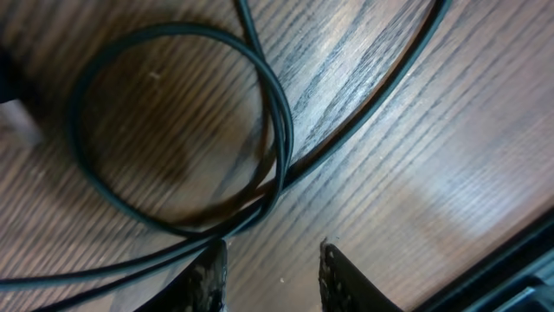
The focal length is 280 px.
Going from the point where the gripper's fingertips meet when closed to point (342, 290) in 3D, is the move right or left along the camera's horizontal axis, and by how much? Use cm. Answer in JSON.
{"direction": "right", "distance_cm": 1.6}

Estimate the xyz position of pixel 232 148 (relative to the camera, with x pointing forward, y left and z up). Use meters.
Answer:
(0.110, 0.018, 0.003)

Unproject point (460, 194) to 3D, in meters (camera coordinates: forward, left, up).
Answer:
(0.156, -0.103, -0.021)

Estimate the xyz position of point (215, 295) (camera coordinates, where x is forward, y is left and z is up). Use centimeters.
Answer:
(8.1, 1.8, -4.0)

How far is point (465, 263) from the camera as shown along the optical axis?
0.645 ft

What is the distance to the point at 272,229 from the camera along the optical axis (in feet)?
0.450

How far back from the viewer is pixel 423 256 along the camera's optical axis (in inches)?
7.09

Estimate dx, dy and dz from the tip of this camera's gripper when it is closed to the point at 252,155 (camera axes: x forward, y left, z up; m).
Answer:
(0.018, 0.009, 0.034)

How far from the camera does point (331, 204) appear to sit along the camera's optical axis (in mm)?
138

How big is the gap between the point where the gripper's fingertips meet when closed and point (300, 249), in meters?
0.058

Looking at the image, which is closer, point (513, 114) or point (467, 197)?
point (513, 114)

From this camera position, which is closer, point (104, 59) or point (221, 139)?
point (104, 59)

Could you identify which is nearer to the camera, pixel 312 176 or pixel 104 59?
pixel 104 59

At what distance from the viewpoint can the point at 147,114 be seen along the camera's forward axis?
96mm

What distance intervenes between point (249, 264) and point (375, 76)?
0.356ft

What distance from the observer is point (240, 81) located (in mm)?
97

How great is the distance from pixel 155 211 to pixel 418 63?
12.1 cm

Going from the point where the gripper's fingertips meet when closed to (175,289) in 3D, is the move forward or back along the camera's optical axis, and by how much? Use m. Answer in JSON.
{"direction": "back", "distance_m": 0.034}

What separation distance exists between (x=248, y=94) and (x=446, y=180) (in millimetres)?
116

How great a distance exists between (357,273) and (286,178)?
5.8 cm

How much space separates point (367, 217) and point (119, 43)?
13.2 cm

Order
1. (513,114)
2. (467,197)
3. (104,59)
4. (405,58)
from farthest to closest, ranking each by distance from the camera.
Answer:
1. (467,197)
2. (513,114)
3. (405,58)
4. (104,59)

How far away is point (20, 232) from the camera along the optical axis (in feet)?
0.353

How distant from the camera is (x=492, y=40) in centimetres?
11.1

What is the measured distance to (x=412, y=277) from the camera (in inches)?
7.52

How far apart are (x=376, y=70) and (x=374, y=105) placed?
1.4cm

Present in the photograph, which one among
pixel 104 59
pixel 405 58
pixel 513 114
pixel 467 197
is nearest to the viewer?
pixel 104 59
